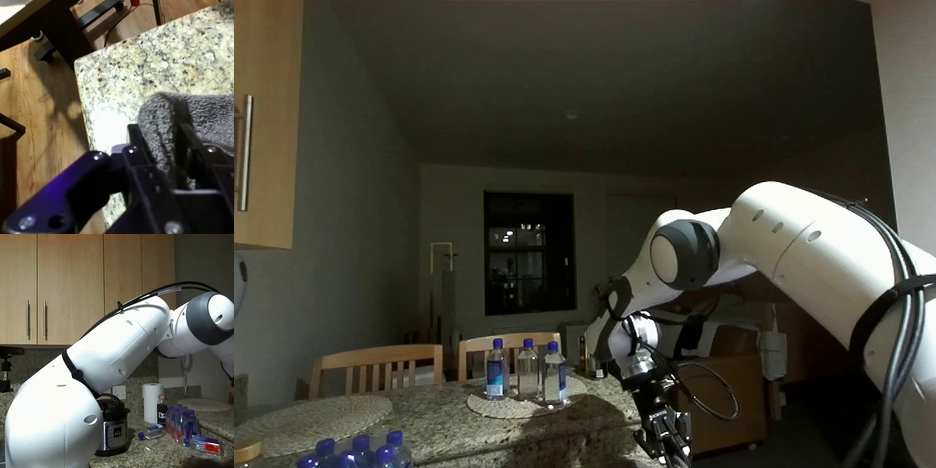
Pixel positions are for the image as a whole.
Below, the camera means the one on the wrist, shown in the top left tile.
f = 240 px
Camera-to-counter seen at [167, 61] range? [meters] Reply in plain English. -> About 0.310 meters from the camera.
Camera-to-wooden floor seen at [37, 156] range? [meters] Reply in plain English. -> About 1.291 meters from the camera.
Camera-to-spot at pixel [109, 88] range? [meters] Reply in plain English. -> About 0.319 meters from the camera.
Camera-to-spot at pixel [30, 224] range? [meters] Reply in plain English. -> About 0.078 meters from the camera.
